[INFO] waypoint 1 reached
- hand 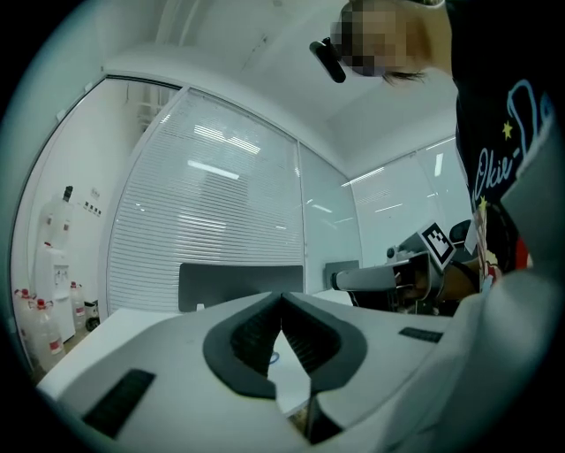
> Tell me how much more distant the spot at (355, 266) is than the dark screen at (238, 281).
0.83 m
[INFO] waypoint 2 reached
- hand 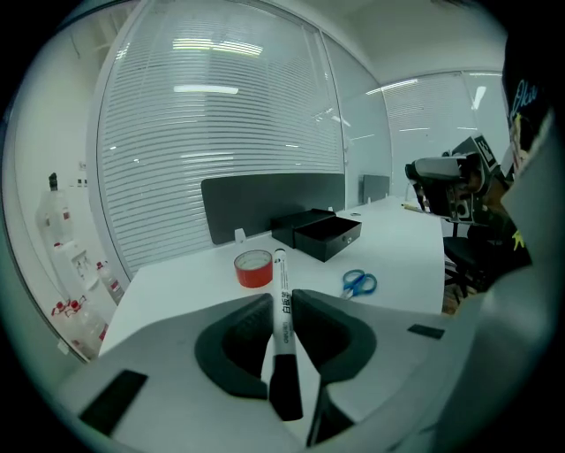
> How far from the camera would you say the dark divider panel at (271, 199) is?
0.53 m
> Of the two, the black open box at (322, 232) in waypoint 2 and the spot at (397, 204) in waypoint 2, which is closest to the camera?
the black open box at (322, 232) in waypoint 2
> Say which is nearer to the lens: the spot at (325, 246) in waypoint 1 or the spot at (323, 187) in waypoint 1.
the spot at (325, 246) in waypoint 1
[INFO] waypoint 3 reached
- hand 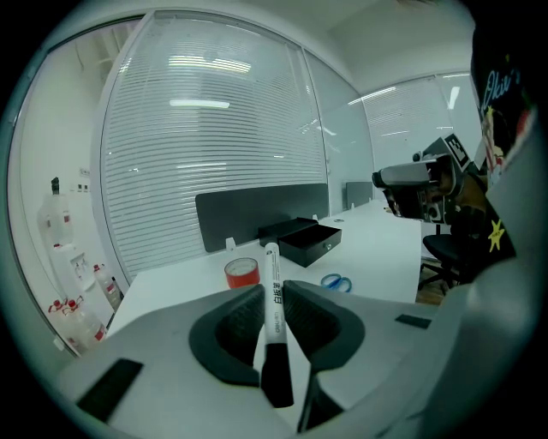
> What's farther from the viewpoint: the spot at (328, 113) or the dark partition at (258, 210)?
the spot at (328, 113)
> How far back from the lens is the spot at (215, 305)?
0.06 m
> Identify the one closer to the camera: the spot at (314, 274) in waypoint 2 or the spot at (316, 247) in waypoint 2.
the spot at (314, 274) in waypoint 2
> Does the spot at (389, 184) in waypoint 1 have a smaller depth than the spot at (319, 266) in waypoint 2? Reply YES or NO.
NO
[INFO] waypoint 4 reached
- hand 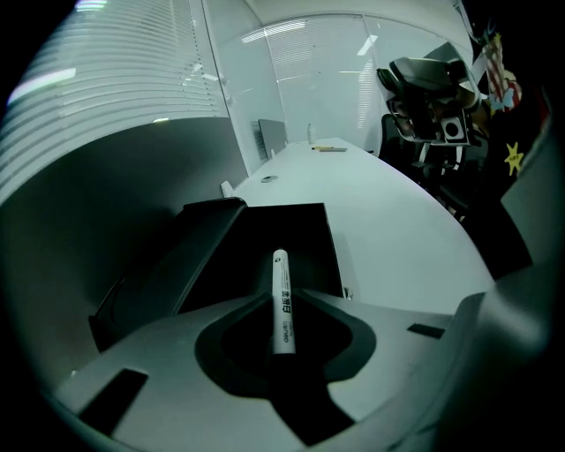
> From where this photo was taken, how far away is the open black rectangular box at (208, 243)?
0.14 m
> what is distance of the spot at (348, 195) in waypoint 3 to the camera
1.01 m
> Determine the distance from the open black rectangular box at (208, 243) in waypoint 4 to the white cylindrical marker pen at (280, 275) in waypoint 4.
0.09 m
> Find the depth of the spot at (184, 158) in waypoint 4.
0.24 m
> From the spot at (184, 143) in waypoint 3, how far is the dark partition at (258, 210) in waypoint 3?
0.41 m
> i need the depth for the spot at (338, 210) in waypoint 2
0.81 m
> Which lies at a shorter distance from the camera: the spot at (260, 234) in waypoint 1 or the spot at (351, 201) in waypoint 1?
the spot at (260, 234) in waypoint 1
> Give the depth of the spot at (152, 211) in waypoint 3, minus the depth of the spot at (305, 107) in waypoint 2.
-0.20 m
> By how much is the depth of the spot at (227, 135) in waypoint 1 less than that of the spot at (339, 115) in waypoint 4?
0.32 m
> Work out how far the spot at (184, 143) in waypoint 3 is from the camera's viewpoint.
0.41 m
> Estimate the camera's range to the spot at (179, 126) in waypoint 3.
0.38 m
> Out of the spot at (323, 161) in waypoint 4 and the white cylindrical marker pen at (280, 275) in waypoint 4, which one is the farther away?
the spot at (323, 161) in waypoint 4
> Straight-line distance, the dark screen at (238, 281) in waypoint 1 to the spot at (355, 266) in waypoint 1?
1.44 m
